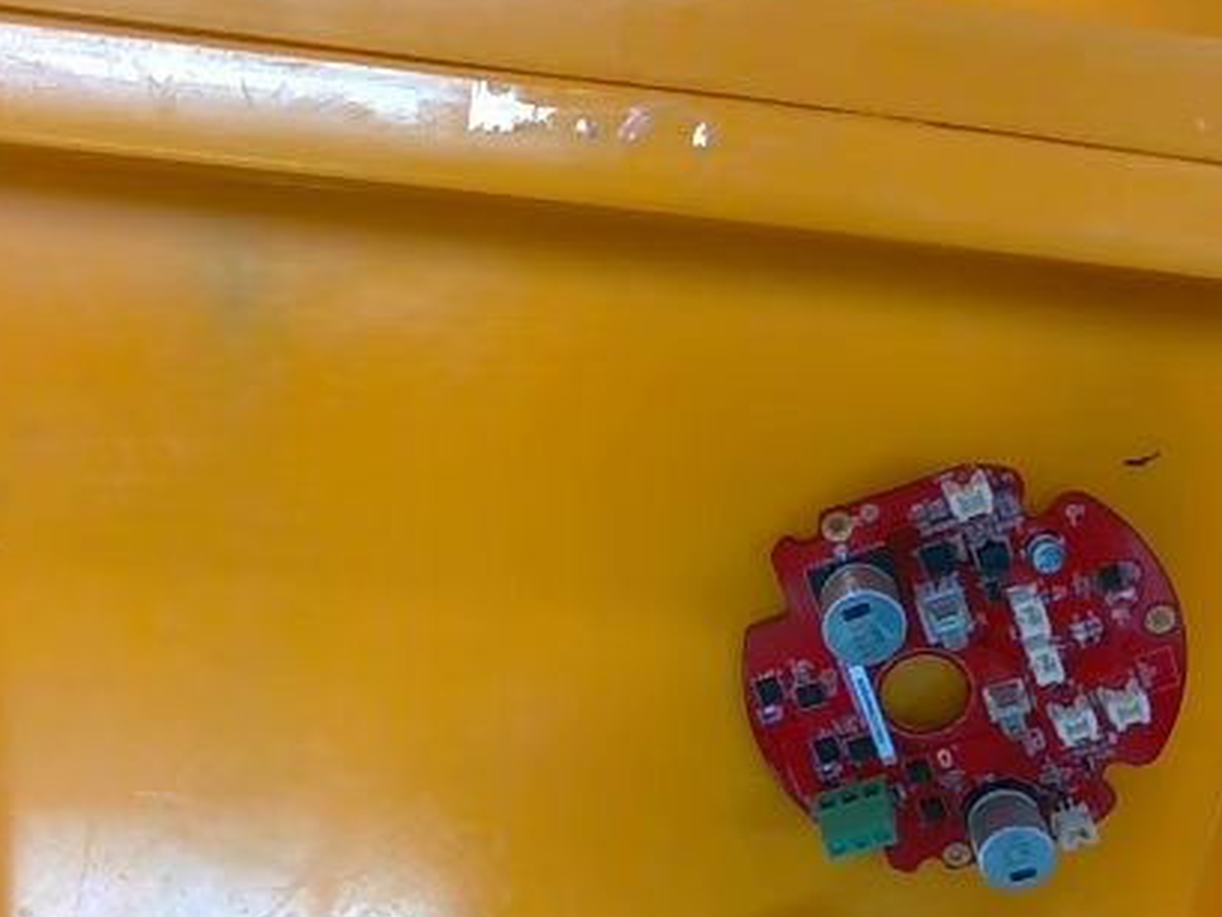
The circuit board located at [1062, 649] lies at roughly 24 cm from the camera.
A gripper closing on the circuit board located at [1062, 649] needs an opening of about 9 cm.
